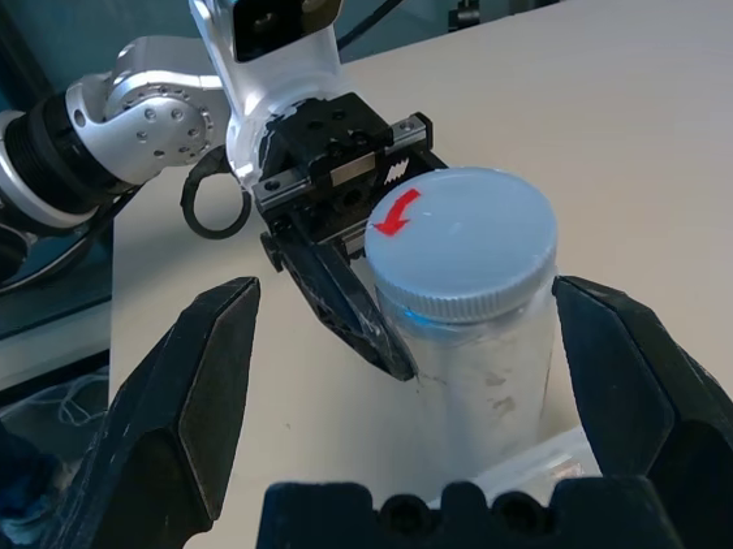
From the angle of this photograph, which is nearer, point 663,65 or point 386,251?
point 386,251

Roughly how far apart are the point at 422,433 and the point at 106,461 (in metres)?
0.227

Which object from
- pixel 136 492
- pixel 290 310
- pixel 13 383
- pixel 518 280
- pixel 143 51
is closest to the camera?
pixel 136 492

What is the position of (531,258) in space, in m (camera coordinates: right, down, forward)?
(0.045, -0.004, 0.139)

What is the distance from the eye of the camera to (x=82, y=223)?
11.71 inches

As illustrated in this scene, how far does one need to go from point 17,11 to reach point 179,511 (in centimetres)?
144.5

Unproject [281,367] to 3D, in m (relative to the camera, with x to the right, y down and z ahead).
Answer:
(-0.054, 0.059, 0.330)

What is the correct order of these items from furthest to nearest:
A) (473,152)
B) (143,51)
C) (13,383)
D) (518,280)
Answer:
1. (13,383)
2. (473,152)
3. (143,51)
4. (518,280)

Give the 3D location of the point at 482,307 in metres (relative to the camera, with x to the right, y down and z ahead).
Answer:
(0.031, 0.009, 0.137)

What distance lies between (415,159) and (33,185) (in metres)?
0.201

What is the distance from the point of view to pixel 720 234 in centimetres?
36.8

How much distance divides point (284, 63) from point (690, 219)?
337 mm

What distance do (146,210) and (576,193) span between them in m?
0.406

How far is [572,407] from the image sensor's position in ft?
0.924

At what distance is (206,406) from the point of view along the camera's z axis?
0.088 metres

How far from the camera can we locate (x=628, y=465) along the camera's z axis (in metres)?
0.089

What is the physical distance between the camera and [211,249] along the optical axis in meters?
0.443

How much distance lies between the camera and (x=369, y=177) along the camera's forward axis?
20.3 cm

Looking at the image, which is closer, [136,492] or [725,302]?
[136,492]

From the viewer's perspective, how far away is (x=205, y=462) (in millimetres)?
86

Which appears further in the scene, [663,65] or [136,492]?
[663,65]

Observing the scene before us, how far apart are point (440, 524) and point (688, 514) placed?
4.5 centimetres

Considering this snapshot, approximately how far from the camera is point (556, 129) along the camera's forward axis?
0.527m
